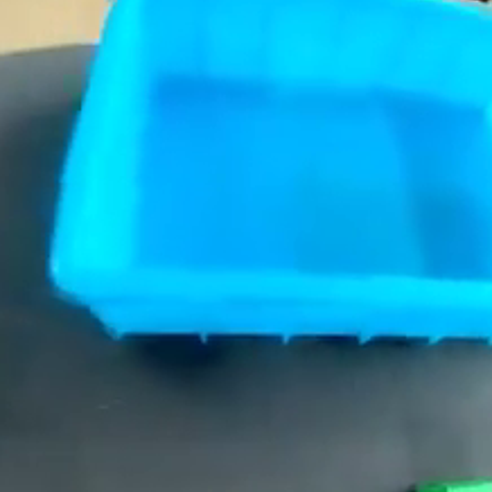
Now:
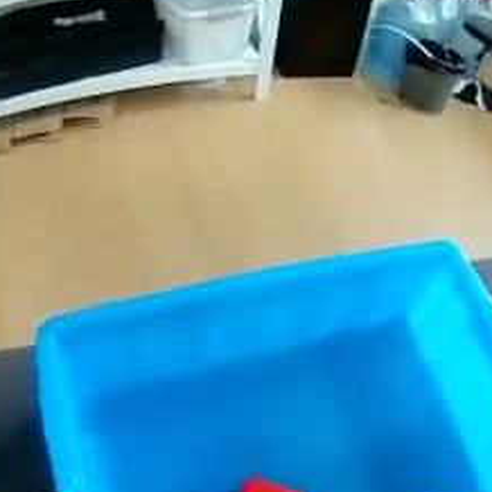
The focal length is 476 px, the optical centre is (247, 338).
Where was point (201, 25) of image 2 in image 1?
out of view
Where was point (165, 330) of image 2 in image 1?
[249, 13]
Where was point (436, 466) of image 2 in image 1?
[491, 245]
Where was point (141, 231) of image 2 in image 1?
hidden
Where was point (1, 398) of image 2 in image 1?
[68, 79]
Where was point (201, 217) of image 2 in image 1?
hidden
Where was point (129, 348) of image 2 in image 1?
[210, 24]
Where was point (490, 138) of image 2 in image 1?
out of view
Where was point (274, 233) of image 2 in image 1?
hidden
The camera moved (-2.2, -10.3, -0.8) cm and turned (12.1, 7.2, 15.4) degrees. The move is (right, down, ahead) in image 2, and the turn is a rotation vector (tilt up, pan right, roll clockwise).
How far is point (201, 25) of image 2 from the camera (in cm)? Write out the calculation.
Same point in image 1: out of view, so can't triangulate
Estimated depth ≈ 127.9 cm
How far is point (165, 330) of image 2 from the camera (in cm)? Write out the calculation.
Same point in image 1: (249, 13)
Lens distortion: too large to triangulate
Estimated depth ≈ 22.6 cm
